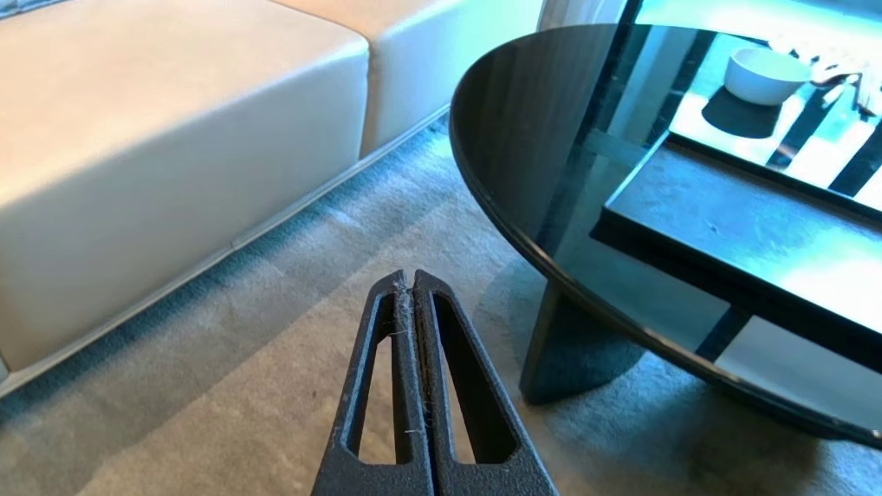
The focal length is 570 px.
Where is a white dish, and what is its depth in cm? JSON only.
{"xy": [767, 75], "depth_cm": 85.5}
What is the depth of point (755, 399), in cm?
50.0
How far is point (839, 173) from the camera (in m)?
0.750
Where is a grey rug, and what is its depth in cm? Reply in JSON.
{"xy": [108, 495], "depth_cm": 84.2}
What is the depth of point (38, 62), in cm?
82.0
